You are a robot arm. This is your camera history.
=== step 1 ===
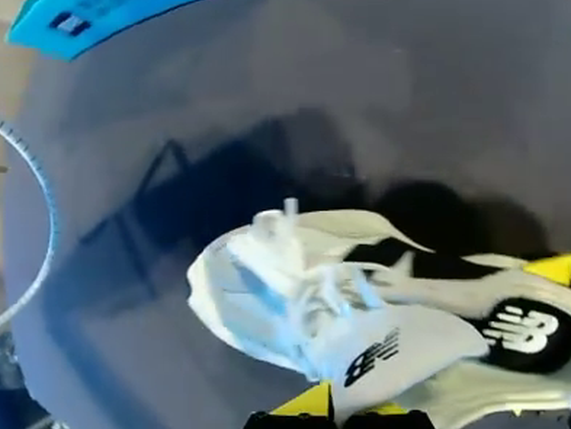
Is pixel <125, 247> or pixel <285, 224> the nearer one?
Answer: pixel <285, 224>
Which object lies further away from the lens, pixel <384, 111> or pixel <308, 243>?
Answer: pixel <384, 111>
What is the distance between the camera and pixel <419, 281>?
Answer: ~0.132 m
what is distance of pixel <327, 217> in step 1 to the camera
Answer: ~0.204 m
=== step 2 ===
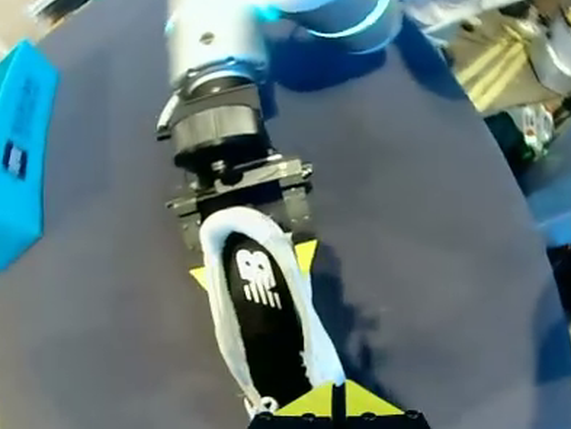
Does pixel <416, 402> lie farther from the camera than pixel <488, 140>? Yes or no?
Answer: no
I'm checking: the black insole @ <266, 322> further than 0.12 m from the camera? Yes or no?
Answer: yes
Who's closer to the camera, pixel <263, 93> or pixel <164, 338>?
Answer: pixel <164, 338>
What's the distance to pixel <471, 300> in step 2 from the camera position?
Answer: ~0.281 m
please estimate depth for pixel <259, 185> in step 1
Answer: ~0.248 m
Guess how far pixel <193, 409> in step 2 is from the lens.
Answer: ~0.276 m
